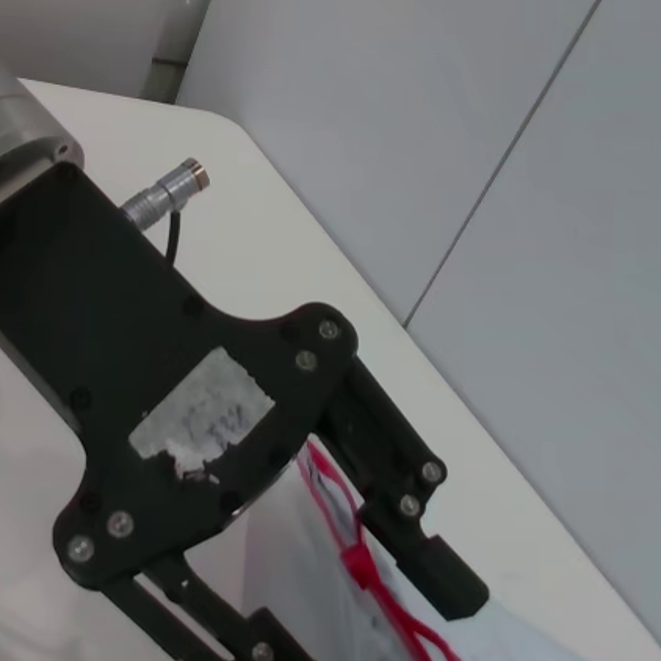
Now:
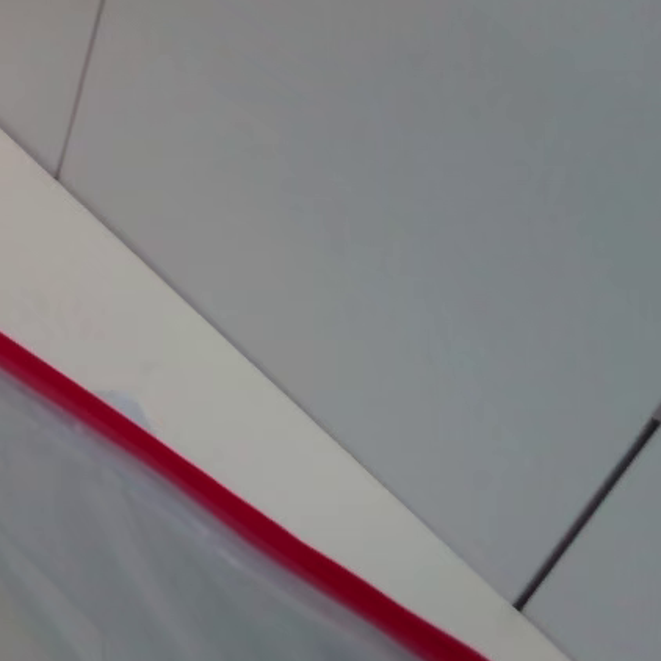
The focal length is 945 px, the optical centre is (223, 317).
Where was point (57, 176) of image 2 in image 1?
[405, 325]
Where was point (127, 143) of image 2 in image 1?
[494, 310]
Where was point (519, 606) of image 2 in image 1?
out of view
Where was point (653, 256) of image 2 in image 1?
out of view
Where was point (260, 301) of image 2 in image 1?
[629, 520]
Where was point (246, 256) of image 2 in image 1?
[621, 466]
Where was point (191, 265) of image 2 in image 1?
[546, 456]
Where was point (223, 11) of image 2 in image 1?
[648, 203]
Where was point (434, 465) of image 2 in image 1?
out of view
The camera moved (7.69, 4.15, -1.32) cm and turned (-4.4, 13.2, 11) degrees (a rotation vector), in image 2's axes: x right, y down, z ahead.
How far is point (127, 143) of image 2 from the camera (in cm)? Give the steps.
Match in image 1: (494, 310)
Lens distortion: small
Without the rotation = (494, 310) rotated by (4.4, -13.2, -11) degrees = (258, 209)
Parallax in x = 258 - 127 = 131 px
Pixels from centre = 258 - 223 = 35 px
Depth = (focal length × move right - pixels from centre × move ahead) / parallax = (945 × 7.69 - 35 × (-1.32)) / 131 = (7267.05 - (-46.2)) / 131 = 7313.25 / 131 = 55.8 cm
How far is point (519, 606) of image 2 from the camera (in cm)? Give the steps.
Match in image 1: out of view, so can't triangulate
Depth by eye ≈ 43.3 cm
